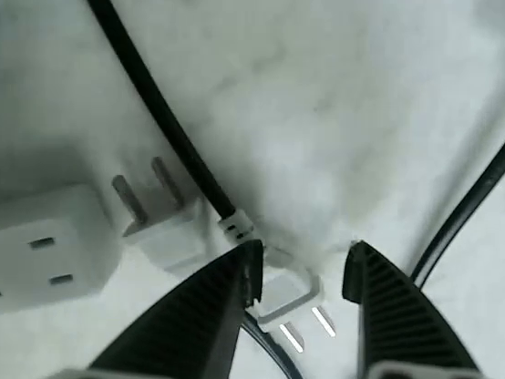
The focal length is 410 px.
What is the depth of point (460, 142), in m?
0.121
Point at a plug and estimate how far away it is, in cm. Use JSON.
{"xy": [285, 294], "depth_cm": 12.8}
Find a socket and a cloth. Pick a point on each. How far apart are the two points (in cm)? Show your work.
Socket: pixel (44, 250), depth ≈ 11.2 cm
Cloth: pixel (372, 91), depth ≈ 11.5 cm
Difference in the image plane ≈ 10.0 cm
Depth difference = 11.5 - 11.2 = 0.3 cm
Distance = √(difference in the image plane² + depth difference²) = √(10.0² + 0.3²) = 10.0 cm
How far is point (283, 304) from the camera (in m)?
0.129
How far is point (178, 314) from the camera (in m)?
0.098
